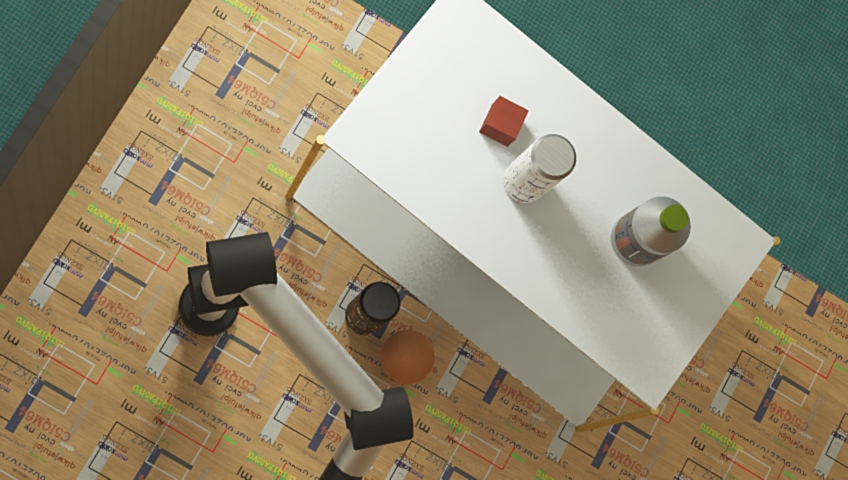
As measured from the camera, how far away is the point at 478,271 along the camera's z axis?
224.0 centimetres

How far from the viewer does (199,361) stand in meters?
2.15

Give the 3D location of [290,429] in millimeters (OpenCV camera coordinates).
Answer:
(-176, 250, 2155)

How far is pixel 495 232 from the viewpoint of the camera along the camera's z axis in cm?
193.1

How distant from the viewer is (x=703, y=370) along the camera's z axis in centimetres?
228.4

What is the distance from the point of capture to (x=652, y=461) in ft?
7.37

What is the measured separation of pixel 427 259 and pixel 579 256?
13.19 inches

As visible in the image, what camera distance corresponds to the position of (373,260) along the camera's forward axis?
7.262ft

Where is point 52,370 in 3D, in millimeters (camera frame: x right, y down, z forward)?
(-480, 168, 2109)

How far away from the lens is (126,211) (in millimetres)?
2165

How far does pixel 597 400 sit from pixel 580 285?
0.35 metres

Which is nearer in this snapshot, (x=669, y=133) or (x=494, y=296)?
(x=494, y=296)

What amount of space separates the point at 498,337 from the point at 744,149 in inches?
41.97

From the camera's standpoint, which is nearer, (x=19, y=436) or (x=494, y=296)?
(x=19, y=436)

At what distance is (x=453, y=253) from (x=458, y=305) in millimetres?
72

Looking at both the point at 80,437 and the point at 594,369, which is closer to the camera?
the point at 80,437

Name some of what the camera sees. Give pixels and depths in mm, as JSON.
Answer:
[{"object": "can", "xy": [372, 308], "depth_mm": 2069}]

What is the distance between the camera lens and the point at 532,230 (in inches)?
76.41
